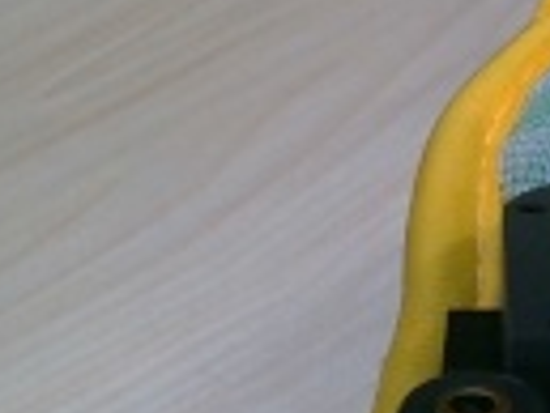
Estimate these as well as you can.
Estimate how far from the lens the spot at pixel (78, 236) is. (Unit: inches) Use a full sentence.
=> The spot at pixel (78, 236) has a depth from the camera of 12.8 in.
Depth-wise, which is further back, the spot at pixel (275, 304) or the spot at pixel (223, 2)? Use a full sentence.
=> Looking at the spot at pixel (275, 304) and the spot at pixel (223, 2), the one further back is the spot at pixel (223, 2).
Find the distance between the spot at pixel (317, 19) and the spot at pixel (147, 206). (Unit: inches) Use a full sentence.
=> From the spot at pixel (317, 19) to the spot at pixel (147, 206) it is 3.5 in.
What distance separates the spot at pixel (351, 57) from the spot at pixel (78, 236)? (Unit: inches) Use a full sentence.
=> Measured point to point, the spot at pixel (351, 57) and the spot at pixel (78, 236) are 4.3 in apart.
I want to know how far the spot at pixel (147, 206) is from the camera. (Unit: inches) Use a full sentence.
=> The spot at pixel (147, 206) lies at roughly 12.7 in from the camera.
Give me the range from the camera to the spot at pixel (351, 57). (Unit: inches) Use a full sentence.
=> Measured from the camera, the spot at pixel (351, 57) is 13.0 in away.
